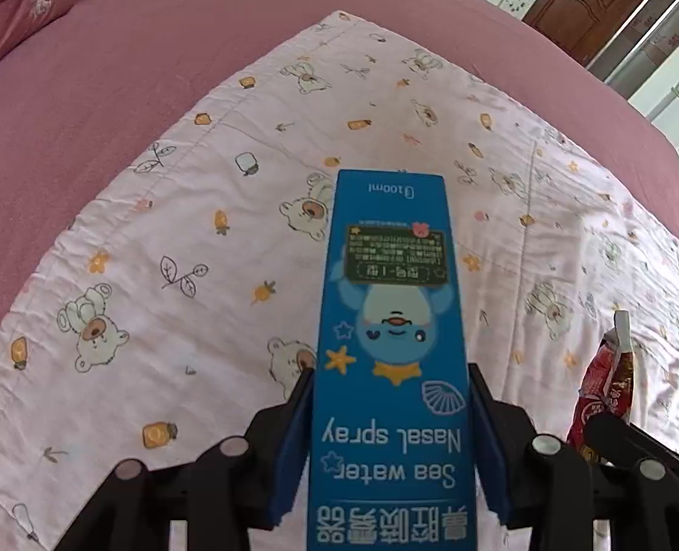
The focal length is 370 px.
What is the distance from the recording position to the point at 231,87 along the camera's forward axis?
33.0cm

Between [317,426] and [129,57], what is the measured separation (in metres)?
0.46

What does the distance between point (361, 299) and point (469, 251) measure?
21.8cm

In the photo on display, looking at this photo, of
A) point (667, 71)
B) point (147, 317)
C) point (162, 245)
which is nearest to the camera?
point (147, 317)

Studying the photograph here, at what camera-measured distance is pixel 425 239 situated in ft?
0.43

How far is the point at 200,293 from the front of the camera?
0.767 feet

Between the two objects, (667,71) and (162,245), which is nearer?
(162,245)

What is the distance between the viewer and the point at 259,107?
1.064ft

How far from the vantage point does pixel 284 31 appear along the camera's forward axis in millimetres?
419

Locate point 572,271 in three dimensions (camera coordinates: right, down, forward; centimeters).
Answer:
(24.2, -0.5, 33.3)

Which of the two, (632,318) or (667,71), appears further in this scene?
(667,71)

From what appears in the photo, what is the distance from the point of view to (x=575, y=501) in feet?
0.17

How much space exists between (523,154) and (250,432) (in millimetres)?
463

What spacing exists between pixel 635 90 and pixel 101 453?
10.662ft

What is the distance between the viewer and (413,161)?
0.34 meters

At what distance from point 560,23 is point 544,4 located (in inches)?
10.04

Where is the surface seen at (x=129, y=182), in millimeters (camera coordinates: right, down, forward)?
(-170, -74, 258)

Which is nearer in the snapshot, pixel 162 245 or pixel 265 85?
pixel 162 245

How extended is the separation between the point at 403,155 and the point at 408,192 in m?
0.21

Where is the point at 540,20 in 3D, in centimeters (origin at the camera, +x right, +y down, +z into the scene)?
(183.7, -252.5, 257.7)

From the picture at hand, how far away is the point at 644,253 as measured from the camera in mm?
410

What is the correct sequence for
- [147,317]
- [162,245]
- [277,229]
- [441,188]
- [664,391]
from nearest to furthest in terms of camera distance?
1. [441,188]
2. [147,317]
3. [162,245]
4. [277,229]
5. [664,391]

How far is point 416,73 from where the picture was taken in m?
0.43
